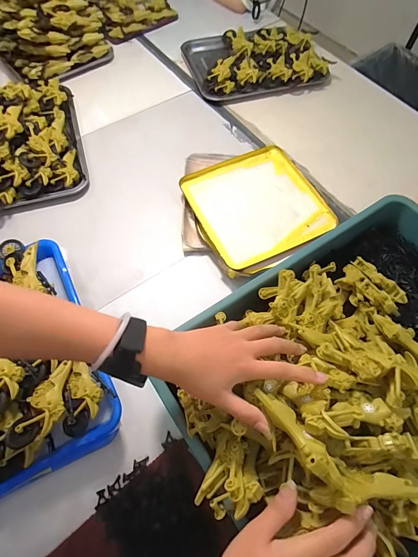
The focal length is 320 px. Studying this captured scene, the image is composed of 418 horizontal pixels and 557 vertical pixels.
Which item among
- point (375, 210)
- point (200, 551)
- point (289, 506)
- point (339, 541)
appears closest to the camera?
point (339, 541)

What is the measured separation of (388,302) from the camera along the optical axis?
0.454 metres

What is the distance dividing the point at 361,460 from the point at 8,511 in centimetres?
45.2

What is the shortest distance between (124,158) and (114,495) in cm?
62.1

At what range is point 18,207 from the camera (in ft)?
2.029

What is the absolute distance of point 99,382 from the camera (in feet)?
1.429

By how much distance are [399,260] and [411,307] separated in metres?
0.086

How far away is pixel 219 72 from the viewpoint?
77.1cm

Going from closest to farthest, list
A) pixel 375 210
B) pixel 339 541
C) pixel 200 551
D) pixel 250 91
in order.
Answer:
1. pixel 339 541
2. pixel 200 551
3. pixel 375 210
4. pixel 250 91

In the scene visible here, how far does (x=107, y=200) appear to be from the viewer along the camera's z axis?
0.650 m

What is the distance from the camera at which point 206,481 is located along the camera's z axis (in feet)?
1.089

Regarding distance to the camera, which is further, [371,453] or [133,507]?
[133,507]

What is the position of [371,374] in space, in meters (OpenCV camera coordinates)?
(0.177, 0.105, 0.346)

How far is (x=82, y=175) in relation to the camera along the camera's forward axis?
0.642m

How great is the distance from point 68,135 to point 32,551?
71.5 cm

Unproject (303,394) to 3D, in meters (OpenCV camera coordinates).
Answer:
(0.102, 0.125, 0.340)

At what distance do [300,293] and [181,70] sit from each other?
2.452ft

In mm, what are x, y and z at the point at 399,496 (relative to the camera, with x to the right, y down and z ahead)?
(182, 208, 303)

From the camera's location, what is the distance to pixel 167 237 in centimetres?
60.2

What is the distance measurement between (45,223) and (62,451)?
1.385 ft

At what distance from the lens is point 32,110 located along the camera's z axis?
2.215 ft

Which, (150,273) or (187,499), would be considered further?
(150,273)
